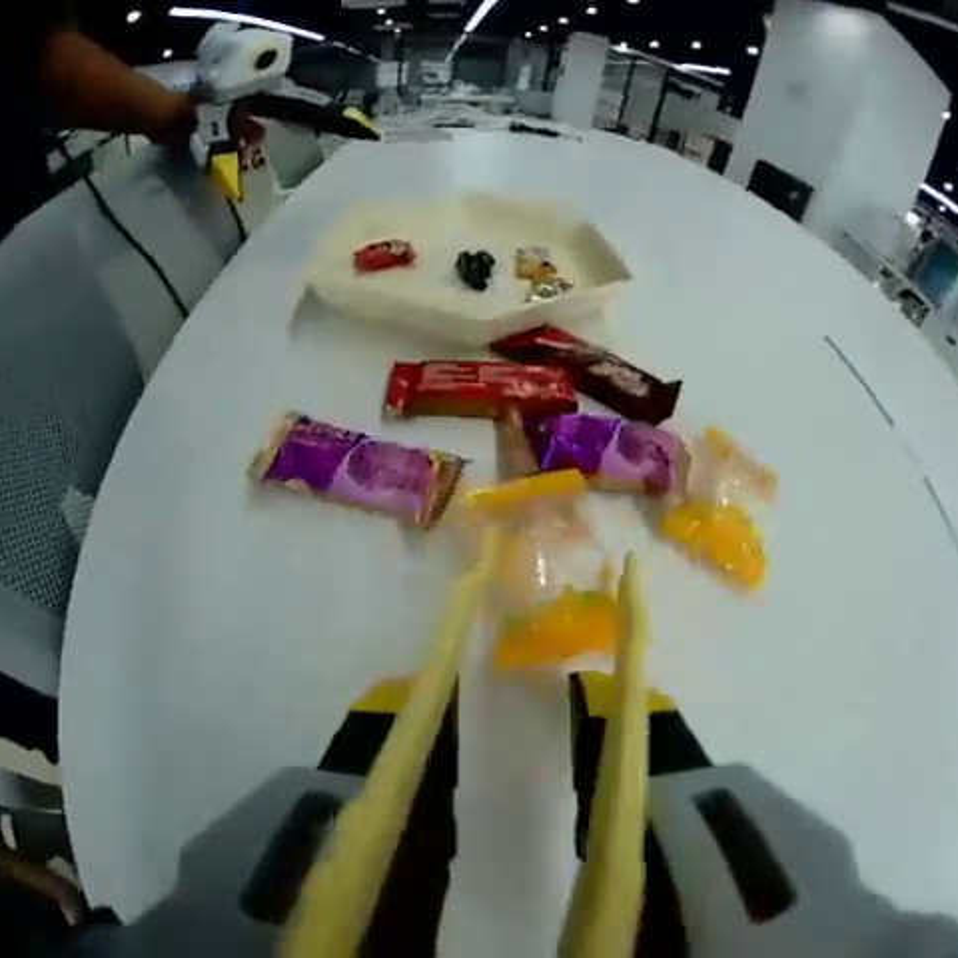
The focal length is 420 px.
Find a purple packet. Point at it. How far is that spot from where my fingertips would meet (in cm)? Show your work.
Where the fingertips would meet: pixel (551, 660), depth ≈ 12.8 cm
Purple packet: pixel (314, 458), depth ≈ 14.7 cm
Ahead = object depth − fingertip depth = 14.7 − 12.8 = 1.9 cm
Right of the fingertips ≈ -8.8 cm
Down from the fingertips ≈ -6.7 cm
Straight-line distance = √(ahead² + right² + down²) = √(1.9² + (-8.8)² + (-6.7)²) = 11.2 cm
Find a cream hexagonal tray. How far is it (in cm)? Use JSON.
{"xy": [362, 298], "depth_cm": 19.7}
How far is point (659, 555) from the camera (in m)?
0.16
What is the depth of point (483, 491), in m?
0.16
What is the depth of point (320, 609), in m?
0.13
